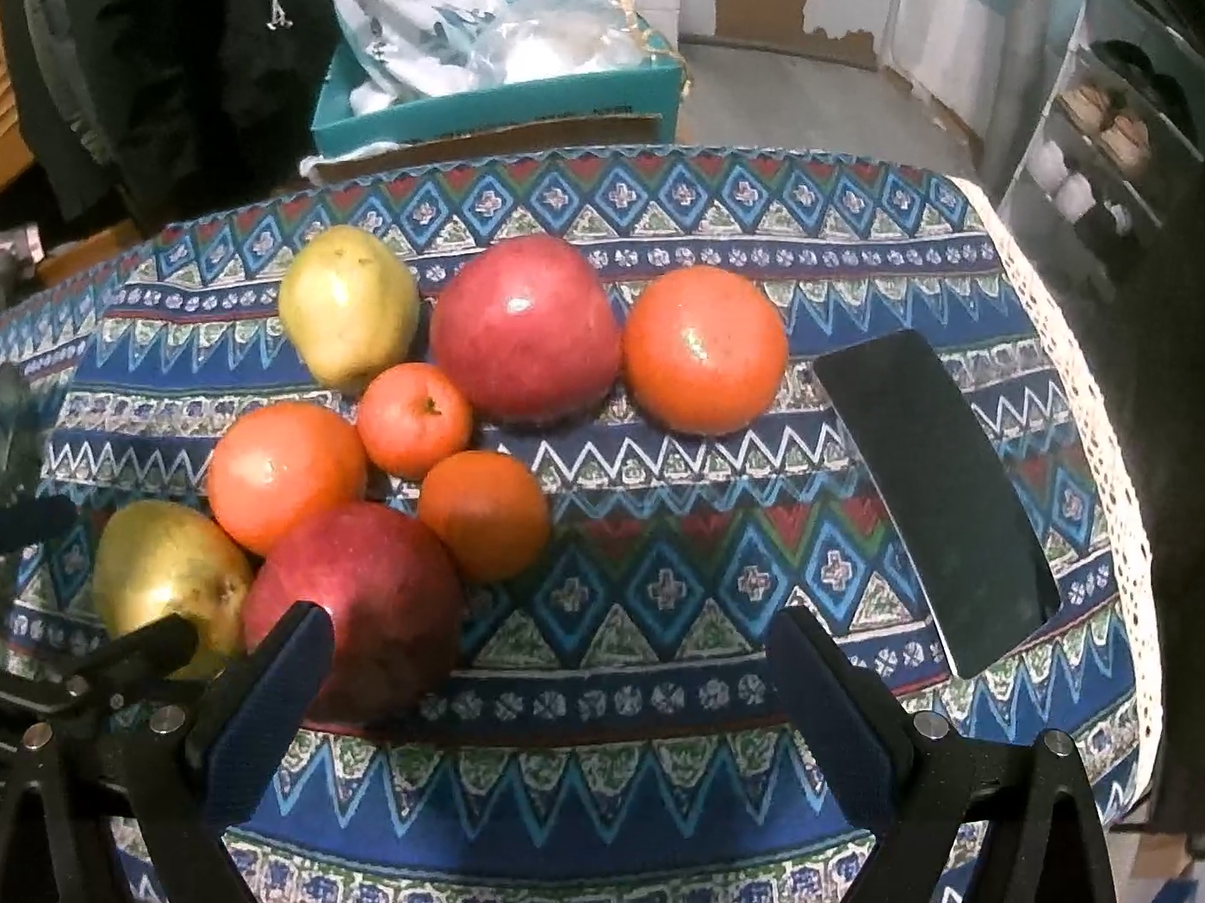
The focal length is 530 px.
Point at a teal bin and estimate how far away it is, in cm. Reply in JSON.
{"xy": [649, 89], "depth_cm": 39.9}
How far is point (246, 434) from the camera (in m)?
0.167
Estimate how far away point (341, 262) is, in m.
0.197
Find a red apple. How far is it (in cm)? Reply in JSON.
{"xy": [525, 330], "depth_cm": 17.5}
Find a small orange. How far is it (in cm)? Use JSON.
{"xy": [702, 334], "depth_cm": 18.1}
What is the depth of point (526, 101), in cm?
39.6
